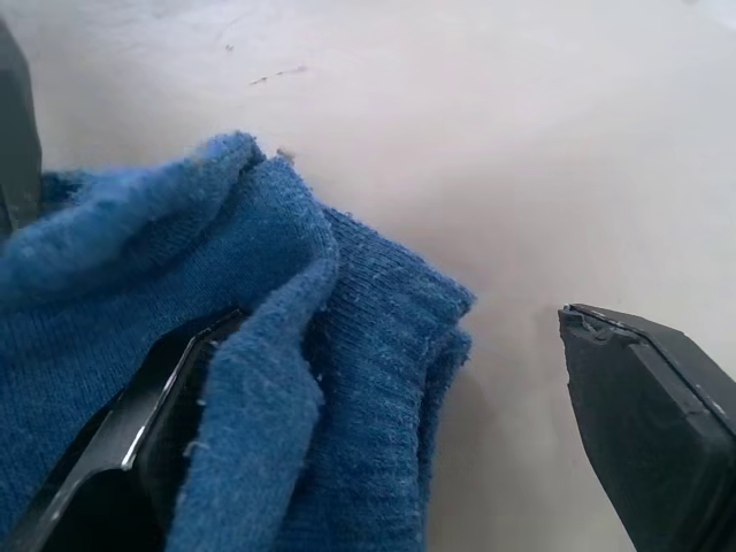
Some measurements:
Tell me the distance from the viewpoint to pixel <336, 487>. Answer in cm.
7.5 centimeters.
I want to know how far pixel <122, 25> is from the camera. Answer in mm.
166 millimeters.
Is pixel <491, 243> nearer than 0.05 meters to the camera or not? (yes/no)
No.
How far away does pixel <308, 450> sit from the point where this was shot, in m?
0.077 meters.
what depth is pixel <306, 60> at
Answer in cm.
16.0 centimeters.
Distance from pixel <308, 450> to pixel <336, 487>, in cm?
0.8 centimeters.
